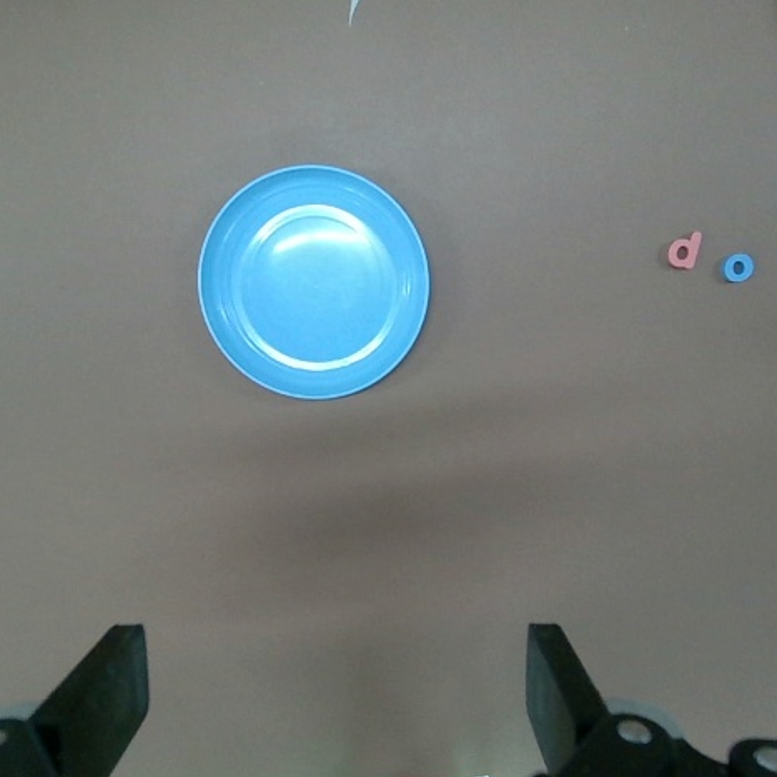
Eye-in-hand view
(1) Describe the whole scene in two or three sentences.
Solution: A shiny blue plate lies on a plain grey-brown surface, with a pink letter d and a small blue letter o off to its right. Two dark gripper fingers reach in from the bottom corners, and a small pale pointed shape shows at the top edge.
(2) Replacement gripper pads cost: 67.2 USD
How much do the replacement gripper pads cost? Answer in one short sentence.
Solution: The replacement gripper pads cost 67.2 USD.
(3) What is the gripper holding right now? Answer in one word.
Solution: Nothing
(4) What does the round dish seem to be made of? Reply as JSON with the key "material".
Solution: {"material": "plastic"}
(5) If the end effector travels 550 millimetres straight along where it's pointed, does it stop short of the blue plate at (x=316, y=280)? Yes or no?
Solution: no
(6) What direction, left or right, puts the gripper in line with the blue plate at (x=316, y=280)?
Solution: left
